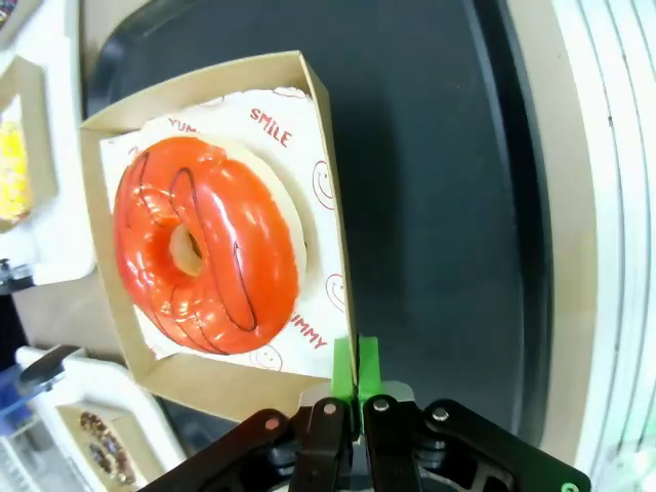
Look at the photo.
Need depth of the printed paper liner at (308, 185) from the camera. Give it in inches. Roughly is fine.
5 in
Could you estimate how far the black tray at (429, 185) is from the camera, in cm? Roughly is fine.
17 cm
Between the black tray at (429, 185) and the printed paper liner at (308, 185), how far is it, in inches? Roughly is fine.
3 in
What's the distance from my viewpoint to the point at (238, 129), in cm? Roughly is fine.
13 cm
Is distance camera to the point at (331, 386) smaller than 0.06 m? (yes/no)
no
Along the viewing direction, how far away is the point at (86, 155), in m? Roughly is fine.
0.14 m
